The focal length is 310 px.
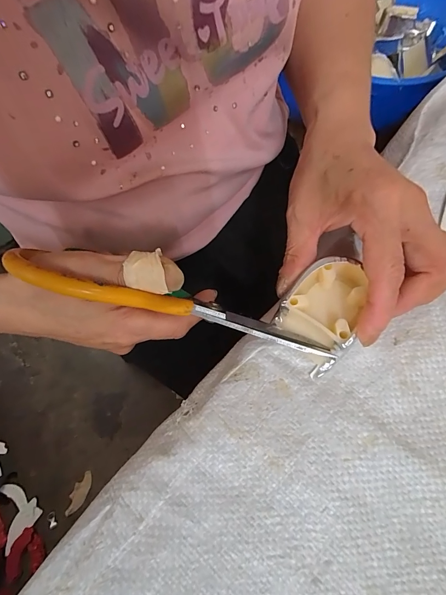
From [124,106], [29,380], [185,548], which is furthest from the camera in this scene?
[29,380]

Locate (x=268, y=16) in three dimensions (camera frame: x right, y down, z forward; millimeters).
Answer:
(25, -155, 188)

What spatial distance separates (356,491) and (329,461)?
0.019 m

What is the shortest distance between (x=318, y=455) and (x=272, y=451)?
2.5cm

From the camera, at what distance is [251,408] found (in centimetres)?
17.8

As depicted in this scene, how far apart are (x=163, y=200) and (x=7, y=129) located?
0.098 meters

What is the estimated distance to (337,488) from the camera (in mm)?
157

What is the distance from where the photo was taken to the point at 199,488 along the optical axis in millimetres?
161

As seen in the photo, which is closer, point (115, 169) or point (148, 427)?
point (115, 169)

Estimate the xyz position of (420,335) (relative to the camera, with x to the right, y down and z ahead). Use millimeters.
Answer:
(120, 24, 190)

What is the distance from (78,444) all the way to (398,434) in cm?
88.6

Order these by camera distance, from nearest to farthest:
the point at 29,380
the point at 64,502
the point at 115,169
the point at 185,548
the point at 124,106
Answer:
the point at 185,548 < the point at 124,106 < the point at 115,169 < the point at 64,502 < the point at 29,380

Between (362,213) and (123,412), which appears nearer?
(362,213)

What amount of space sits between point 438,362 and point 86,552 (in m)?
0.221

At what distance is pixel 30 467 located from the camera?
2.649 ft

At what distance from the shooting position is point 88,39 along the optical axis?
16.1 cm

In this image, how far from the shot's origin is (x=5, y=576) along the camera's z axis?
26.65 inches

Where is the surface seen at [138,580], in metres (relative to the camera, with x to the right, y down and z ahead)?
(-0.042, 0.141, 0.145)

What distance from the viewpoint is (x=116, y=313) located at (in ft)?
0.589

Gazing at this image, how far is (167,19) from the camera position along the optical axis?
16.5 cm

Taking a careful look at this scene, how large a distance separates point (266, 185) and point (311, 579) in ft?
1.041

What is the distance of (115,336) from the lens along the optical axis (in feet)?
0.603

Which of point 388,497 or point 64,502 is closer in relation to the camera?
point 388,497
